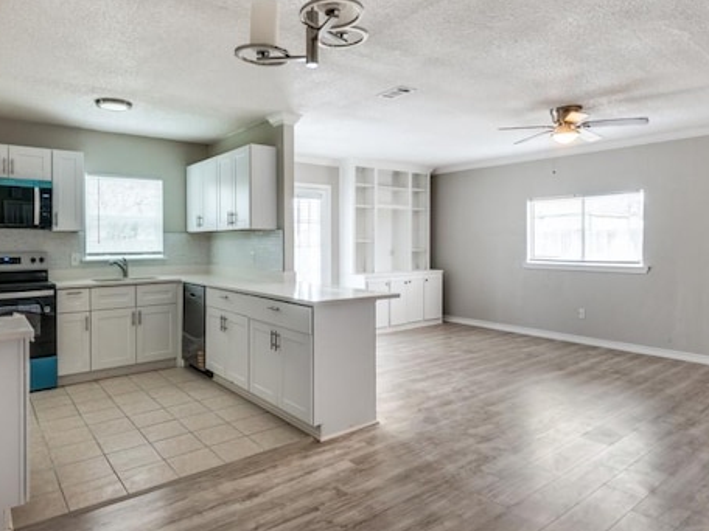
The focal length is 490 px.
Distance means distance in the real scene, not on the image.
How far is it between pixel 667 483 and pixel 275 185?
359cm

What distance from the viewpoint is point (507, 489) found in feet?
9.04

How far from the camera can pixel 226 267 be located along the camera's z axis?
17.8ft

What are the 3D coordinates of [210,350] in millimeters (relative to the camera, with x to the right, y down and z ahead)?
(-1351, 785, 4442)

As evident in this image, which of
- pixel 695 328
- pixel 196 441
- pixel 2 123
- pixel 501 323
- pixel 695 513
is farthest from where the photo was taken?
pixel 501 323

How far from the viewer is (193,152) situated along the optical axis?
559 centimetres

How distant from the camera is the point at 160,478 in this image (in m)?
2.65

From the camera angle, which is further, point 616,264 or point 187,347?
point 616,264

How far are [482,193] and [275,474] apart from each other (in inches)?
233

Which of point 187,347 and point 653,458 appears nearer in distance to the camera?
point 653,458

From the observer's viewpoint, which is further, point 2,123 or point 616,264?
point 616,264

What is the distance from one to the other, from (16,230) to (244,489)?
355 centimetres

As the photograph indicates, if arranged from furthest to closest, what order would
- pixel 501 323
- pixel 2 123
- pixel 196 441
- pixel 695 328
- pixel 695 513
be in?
pixel 501 323
pixel 695 328
pixel 2 123
pixel 196 441
pixel 695 513

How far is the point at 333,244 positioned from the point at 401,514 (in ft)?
16.7

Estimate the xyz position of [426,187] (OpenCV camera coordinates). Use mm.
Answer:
(1160, -1315, 8199)

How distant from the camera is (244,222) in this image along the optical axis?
4504 mm

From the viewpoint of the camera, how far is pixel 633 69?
360cm

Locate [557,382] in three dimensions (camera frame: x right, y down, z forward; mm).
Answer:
(1840, 1072, 4790)

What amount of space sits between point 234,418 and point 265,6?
2819mm

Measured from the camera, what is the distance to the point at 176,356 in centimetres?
494

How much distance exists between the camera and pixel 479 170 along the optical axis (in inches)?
304

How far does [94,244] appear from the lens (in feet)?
16.1

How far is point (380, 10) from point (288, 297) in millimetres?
1876
